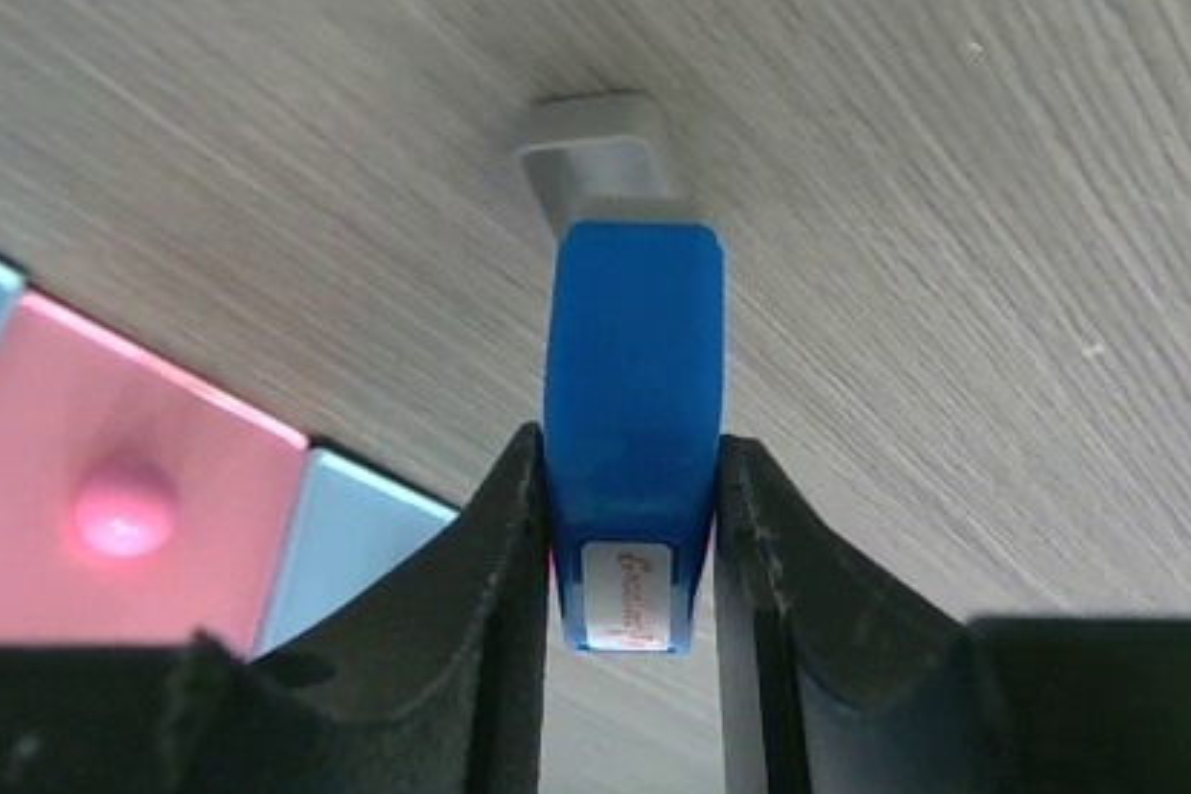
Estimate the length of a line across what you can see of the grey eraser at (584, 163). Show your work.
Physical size ≈ 2.6 cm
Edge pixels: (521, 173), (675, 151)
Size in the image = √((675 - 521)² + (173 - 151)²) = 156 px
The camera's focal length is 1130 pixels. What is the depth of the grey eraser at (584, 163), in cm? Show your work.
Depth = focal length × physical size / size in the image = 1130 × 2.6 / 156 = 18.8 cm
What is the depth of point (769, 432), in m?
0.25
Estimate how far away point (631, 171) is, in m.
0.18
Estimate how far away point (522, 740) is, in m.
0.10
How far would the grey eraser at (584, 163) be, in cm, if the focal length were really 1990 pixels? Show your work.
Depth = focal length × physical size / size in the image = 1990 × 2.6 / 156 = 33.2 cm
